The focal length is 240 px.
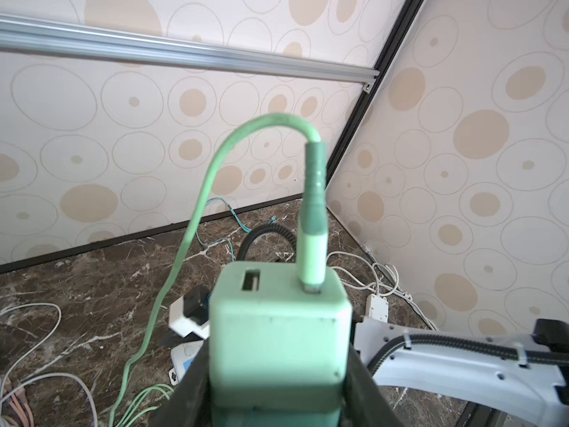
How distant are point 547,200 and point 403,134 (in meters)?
0.34

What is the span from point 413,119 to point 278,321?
2.560ft

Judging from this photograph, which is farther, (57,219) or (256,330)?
(57,219)

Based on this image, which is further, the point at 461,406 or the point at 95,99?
the point at 461,406

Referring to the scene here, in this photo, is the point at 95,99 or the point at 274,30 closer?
the point at 95,99

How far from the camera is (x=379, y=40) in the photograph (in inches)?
26.21

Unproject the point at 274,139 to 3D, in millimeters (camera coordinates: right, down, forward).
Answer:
(-31, -206, 711)

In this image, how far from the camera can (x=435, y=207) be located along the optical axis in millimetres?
697

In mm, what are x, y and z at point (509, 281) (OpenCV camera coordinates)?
(545, 155, 602)

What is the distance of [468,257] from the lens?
2.160 ft

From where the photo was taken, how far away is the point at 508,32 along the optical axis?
20.34 inches

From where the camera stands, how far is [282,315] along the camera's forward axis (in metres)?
0.06

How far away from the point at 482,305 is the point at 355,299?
32.6cm

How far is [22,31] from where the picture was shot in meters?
0.29

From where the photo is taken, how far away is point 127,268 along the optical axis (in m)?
0.55

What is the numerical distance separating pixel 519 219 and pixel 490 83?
0.963 feet

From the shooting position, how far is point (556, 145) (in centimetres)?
49.9

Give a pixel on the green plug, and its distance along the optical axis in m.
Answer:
(278, 333), 0.063 m
